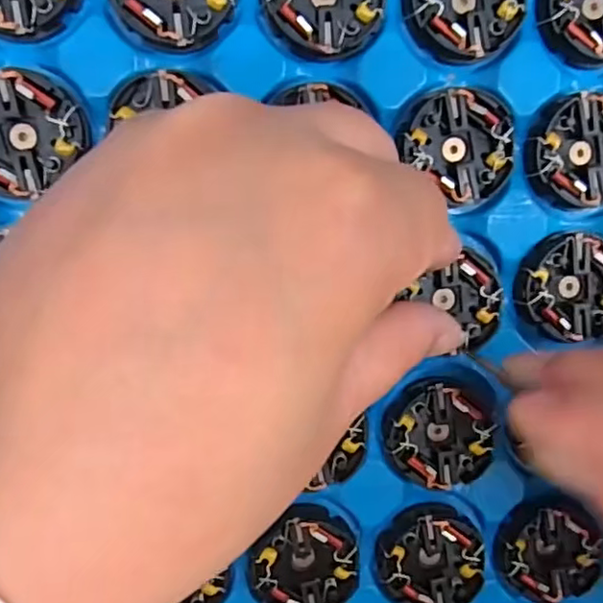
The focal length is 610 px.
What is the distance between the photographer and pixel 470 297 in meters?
0.175

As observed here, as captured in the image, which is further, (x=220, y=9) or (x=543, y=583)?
(x=543, y=583)

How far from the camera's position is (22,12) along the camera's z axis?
0.478ft

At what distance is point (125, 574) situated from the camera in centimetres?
9.3

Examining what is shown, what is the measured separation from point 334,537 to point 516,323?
0.270ft

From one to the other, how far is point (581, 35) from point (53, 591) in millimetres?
176

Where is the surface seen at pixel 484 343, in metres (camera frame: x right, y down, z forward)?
(0.052, 0.012, 0.174)

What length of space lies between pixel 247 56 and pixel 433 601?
16.5 centimetres

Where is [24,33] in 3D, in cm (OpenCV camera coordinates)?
(-6.8, -6.6, 14.8)

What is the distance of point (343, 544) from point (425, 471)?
32 millimetres

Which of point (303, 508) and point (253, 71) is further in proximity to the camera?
point (303, 508)

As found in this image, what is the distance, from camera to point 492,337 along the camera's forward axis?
0.175m

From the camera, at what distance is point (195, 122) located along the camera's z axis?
0.298 ft

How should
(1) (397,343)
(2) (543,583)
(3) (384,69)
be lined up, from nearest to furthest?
(1) (397,343) < (3) (384,69) < (2) (543,583)

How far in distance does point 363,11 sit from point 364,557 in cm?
15.6

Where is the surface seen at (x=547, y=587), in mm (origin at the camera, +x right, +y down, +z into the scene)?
(75, 87, 186)

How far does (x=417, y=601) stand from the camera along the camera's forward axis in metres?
0.182

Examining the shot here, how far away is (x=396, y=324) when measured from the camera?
141 millimetres

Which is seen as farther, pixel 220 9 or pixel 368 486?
pixel 368 486

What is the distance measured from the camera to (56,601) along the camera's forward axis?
86 millimetres

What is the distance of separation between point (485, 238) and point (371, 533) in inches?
3.70

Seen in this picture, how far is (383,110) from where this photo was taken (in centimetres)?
16.5

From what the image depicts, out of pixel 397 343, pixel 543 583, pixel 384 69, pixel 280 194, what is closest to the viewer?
pixel 280 194
